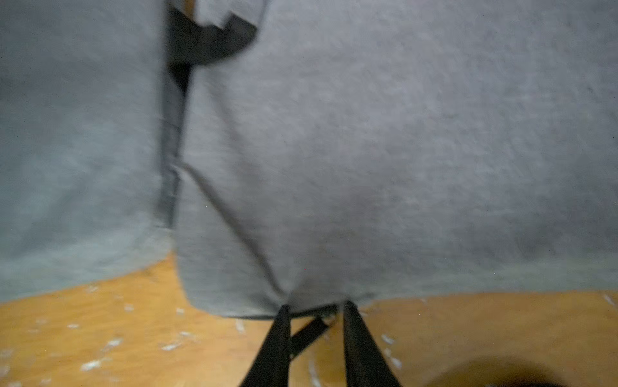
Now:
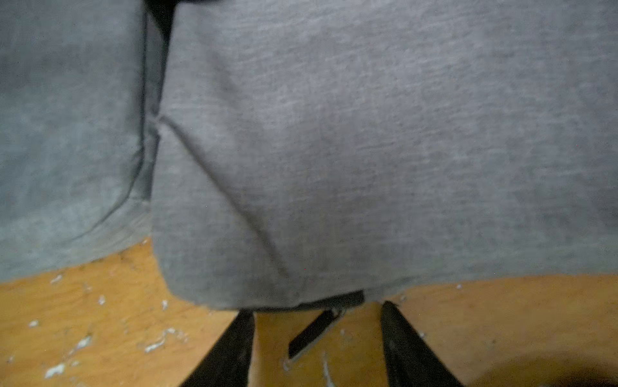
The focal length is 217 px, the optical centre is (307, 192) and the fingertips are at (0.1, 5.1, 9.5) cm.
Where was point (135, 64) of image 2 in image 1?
[159, 115]
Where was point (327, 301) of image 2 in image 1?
[309, 311]
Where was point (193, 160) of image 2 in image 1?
[207, 199]
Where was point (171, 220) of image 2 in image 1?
[190, 247]
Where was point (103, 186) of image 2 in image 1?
[135, 218]
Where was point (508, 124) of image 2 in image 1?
[450, 174]
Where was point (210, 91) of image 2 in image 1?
[220, 141]
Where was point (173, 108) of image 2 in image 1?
[191, 156]
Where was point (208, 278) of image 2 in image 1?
[218, 293]
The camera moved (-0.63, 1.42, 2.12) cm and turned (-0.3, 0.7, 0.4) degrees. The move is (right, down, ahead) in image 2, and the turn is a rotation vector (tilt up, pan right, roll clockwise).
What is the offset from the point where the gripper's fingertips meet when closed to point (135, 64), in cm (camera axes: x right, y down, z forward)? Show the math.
Match in image 1: (159, 115)
Lens distortion: small
Without the rotation = (159, 115) rotated by (0.3, -0.7, -0.4) degrees = (154, 114)
Shift in y = 114 - 64 = 50 px
Pixels from centre = 114 - 192 = -78 px
Depth = (focal length · move down - pixels from centre · move ahead) / shift = (217 · 1.42 - (-78) · 2.12) / 50 = (308.14 - (-165.36)) / 50 = 473.5 / 50 = 9.5 cm
Right of the camera ≈ -7.6 cm
Down from the camera ≈ -5.2 cm
Offset = (right, down, depth) - fingertips = (-7.6, -5.2, 9.5) - (0.1, 5.1, 9.5) = (-7.7, -10.3, 0.0) cm
Between the fingers? no
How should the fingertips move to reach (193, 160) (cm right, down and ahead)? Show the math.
Match in image 1: (207, 199)
Lens distortion: small, but non-square pixels can throw off triangulation
Estimated depth ≈ 8.2 cm
Right of the camera = (x - centre x) · depth / focal length = (193 - 307) · 8.2 / 217 = -4.3 cm
Down from the camera = (y - centre y) · depth / focal length = (160 - 192) · 8.2 / 217 = -1.2 cm
Offset = (right, down, depth) - fingertips = (-4.3, -1.2, 8.2) - (0.1, 5.1, 9.5) = (-4.4, -6.3, -1.3) cm
Between the fingers? no
